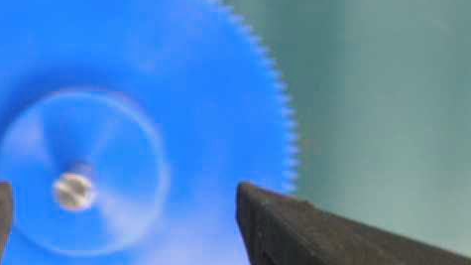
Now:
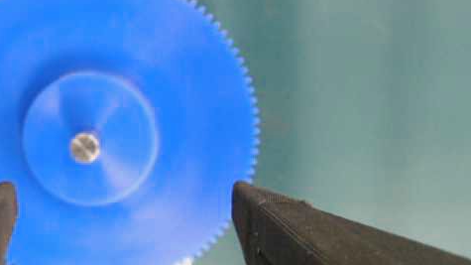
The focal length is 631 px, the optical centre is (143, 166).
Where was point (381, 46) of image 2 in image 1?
[439, 48]
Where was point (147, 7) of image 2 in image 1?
[152, 7]
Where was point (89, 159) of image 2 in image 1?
[79, 204]
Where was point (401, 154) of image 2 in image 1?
[458, 178]
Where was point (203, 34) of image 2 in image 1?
[224, 41]
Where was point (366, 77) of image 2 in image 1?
[419, 87]
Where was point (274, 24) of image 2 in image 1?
[308, 21]
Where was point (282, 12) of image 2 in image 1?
[318, 7]
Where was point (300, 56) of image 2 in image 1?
[340, 60]
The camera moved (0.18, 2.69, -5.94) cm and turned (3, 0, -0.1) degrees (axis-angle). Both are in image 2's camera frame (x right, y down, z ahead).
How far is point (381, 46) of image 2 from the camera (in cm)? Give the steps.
Same point in image 1: (439, 48)
Lens distortion: small
With the camera's turn undone = (439, 48) rotated by (-3, 0, 0.1) degrees = (437, 82)
Shift in x = 437 - 381 = 56 px
Pixels from centre = 437 - 143 = 294 px
Depth = (focal length * move right - pixels from centre * move ahead) / shift = (631 * 0.18 - 294 * (-5.94)) / 56 = (113.58 - (-1746.36)) / 56 = 1859.94 / 56 = 33.2 cm
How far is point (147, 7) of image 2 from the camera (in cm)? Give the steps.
Same point in image 1: (152, 7)
Lens distortion: small
With the camera's turn undone = (152, 7) rotated by (-3, 0, 0.1) degrees = (152, 42)
Shift in y = 42 - 7 = 35 px
Pixels from centre = 42 - 166 = -124 px
Depth = (focal length * move down - pixels from centre * move ahead) / shift = (631 * 2.69 - (-124) * (-5.94)) / 35 = (1697.39 - 736.56) / 35 = 960.83 / 35 = 27.5 cm
